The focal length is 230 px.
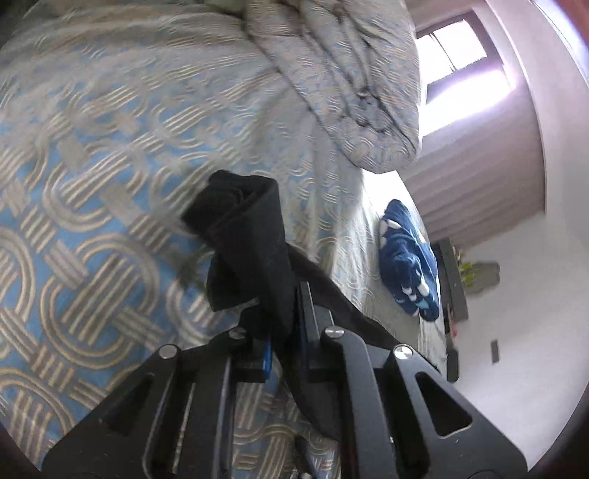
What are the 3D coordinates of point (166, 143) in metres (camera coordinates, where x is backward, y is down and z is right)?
(-0.161, -0.076, -0.100)

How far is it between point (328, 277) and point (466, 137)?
2.251 m

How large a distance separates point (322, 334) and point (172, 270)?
0.108m

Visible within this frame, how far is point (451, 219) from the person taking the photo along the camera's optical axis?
208.6cm

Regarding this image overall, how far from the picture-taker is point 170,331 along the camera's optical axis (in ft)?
0.396

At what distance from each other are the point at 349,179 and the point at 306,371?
0.442 meters

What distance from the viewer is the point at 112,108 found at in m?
0.125

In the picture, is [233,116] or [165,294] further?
[233,116]

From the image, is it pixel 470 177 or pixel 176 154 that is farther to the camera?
pixel 470 177

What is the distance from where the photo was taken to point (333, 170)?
38.8cm

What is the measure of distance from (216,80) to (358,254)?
0.340m

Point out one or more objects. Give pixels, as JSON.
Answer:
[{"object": "pants", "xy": [250, 235]}, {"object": "curtained window", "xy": [459, 70]}]

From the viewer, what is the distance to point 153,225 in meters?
0.135

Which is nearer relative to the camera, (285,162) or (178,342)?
(178,342)

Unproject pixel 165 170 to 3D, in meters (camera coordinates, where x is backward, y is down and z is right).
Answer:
(-0.154, -0.050, -0.094)

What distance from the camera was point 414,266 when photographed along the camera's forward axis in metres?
0.356

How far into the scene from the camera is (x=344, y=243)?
33.7 centimetres

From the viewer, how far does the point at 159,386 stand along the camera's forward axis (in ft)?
0.157
